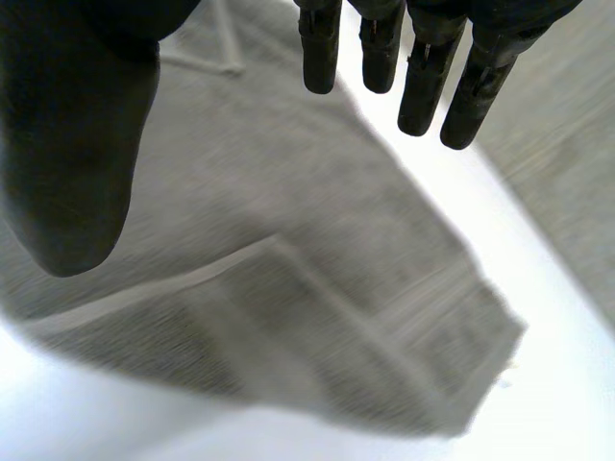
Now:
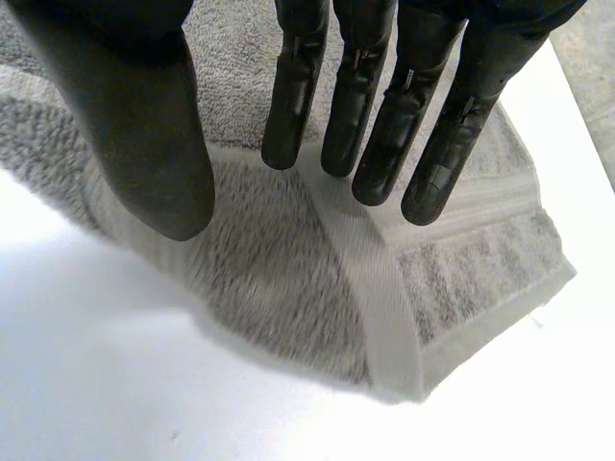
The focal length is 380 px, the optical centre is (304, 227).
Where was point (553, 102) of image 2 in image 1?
[469, 175]
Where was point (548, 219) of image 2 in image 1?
[491, 289]
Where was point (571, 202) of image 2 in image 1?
[506, 260]
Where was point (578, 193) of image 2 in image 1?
[510, 248]
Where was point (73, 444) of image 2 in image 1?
out of view
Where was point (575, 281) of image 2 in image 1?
[527, 332]
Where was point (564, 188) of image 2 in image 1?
[497, 250]
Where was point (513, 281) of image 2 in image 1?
[477, 356]
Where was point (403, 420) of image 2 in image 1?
out of view
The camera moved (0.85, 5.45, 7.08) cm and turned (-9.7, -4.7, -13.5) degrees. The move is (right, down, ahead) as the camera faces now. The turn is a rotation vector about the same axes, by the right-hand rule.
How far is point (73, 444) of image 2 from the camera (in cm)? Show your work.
Same point in image 1: out of view, so can't triangulate
Depth by eye ≈ 11.0 cm
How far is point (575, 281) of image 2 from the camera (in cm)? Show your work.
Same point in image 1: (527, 332)
Lens distortion: small
Without the rotation = (527, 332) rotated by (9.7, 4.7, 13.5) degrees = (536, 322)
Shift in y = 322 - 281 = 41 px
Pixels from centre = 322 - 227 = 95 px
Depth = (focal length · move down - pixels from centre · move ahead) / shift = (380 · 5.45 - 95 · 7.08) / 41 = (2071 - 672.6) / 41 = 1398.4 / 41 = 34.1 cm
